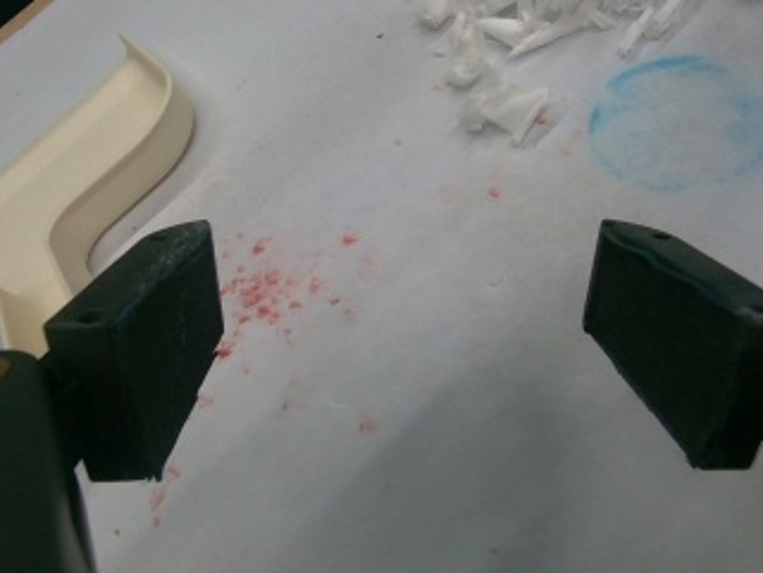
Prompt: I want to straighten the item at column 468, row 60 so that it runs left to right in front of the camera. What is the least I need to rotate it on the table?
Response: 83 degrees

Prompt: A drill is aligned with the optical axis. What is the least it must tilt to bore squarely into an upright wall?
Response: 55 degrees

